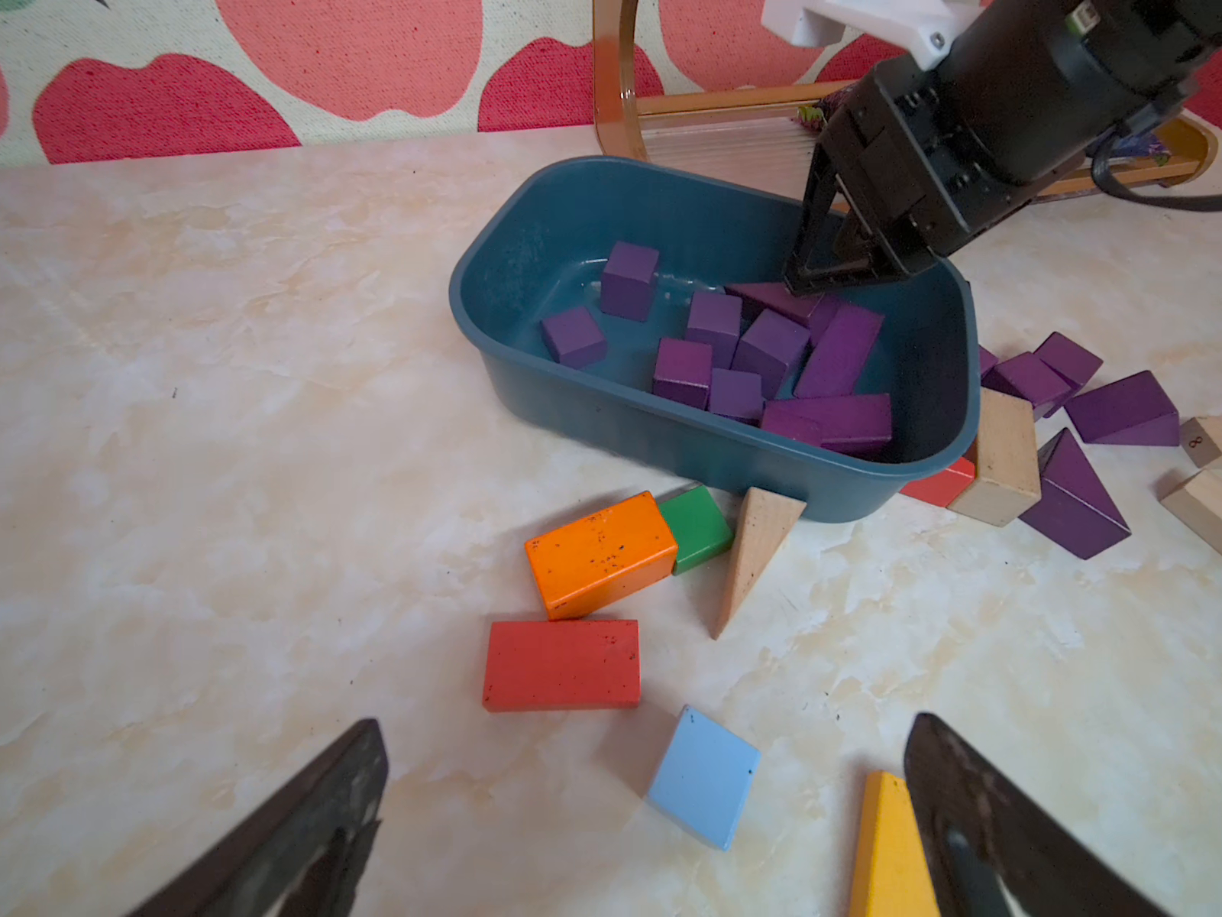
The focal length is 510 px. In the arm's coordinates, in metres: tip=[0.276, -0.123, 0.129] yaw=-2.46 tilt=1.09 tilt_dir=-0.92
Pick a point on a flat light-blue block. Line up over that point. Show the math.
Flat light-blue block: at (706, 777)
Spot straight below the gripper: (621, 790)
Gap right in the image ≈ 0.028 m
Gap up in the image ≈ 0.002 m
Image right, in the arm's axes = (cos(yaw), sin(yaw)) = (cos(-2.46), sin(-2.46)) = (-0.777, -0.630)
Image up, in the arm's axes = (-sin(yaw), cos(yaw)) = (0.630, -0.777)
Move = gap right × image right + gap up × image up = 0.028 × (-0.777, -0.630) + 0.002 × (0.630, -0.777) = (-0.020, -0.019) m
Goal = tip + move = (0.276, -0.123) + (-0.020, -0.019) = (0.256, -0.142) m
Length of the move = √((-0.020)² + (-0.019)²) = 0.028 m
Lined up before moving (within 0.02 m)? 0.028 ≥ 0.02, so no
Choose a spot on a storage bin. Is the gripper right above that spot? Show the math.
Storage bin: at (670, 449)
Spot straight below the gripper: (621, 790)
Gap right in the image ≈ 0.019 m
Gap up in the image ≈ 0.124 m
Image right, in the arm's axes = (cos(yaw), sin(yaw)) = (cos(-2.46), sin(-2.46)) = (-0.777, -0.630)
Image up, in the arm's axes = (-sin(yaw), cos(yaw)) = (0.630, -0.777)
Move = gap right × image right + gap up × image up = 0.019 × (-0.777, -0.630) + 0.124 × (0.630, -0.777) = (0.063, -0.108) m
Goal = tip + move = (0.276, -0.123) + (0.063, -0.108) = (0.339, -0.231) m
Length of the move = √(0.063² + (-0.108)²) = 0.125 m
Lined up (within 0.02 m)? 0.125 ≥ 0.02, so no
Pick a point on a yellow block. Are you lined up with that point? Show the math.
Yellow block: at (887, 850)
Spot straight below the gripper: (621, 790)
Gap right in the image ≈ 0.091 m
Gap up in the image ≈ -0.017 m
Image right, in the arm's axes = (cos(yaw), sin(yaw)) = (cos(-2.46), sin(-2.46)) = (-0.777, -0.630)
Image up, in the arm's axes = (-sin(yaw), cos(yaw)) = (0.630, -0.777)
Move = gap right × image right + gap up × image up = 0.091 × (-0.777, -0.630) + (-0.017) × (0.630, -0.777) = (-0.081, -0.044) m
Goal = tip + move = (0.276, -0.123) + (-0.081, -0.044) = (0.195, -0.167) m
Length of the move = √((-0.081)² + (-0.044)²) = 0.092 m
Lined up (within 0.02 m)? 0.092 ≥ 0.02, so no
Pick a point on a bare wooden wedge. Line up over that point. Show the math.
Bare wooden wedge: at (753, 548)
Spot straight below the gripper: (621, 790)
Gap right in the image ≈ 0.054 m
Gap up in the image ≈ 0.079 m
Image right, in the arm's axes = (cos(yaw), sin(yaw)) = (cos(-2.46), sin(-2.46)) = (-0.777, -0.630)
Image up, in the arm's axes = (-sin(yaw), cos(yaw)) = (0.630, -0.777)
Move = gap right × image right + gap up × image up = 0.054 × (-0.777, -0.630) + 0.079 × (0.630, -0.777) = (0.008, -0.095) m
Goal = tip + move = (0.276, -0.123) + (0.008, -0.095) = (0.284, -0.218) m
Length of the move = √(0.008² + (-0.095)²) = 0.095 m
Lined up before moving (within 0.02 m)? 0.095 ≥ 0.02, so no
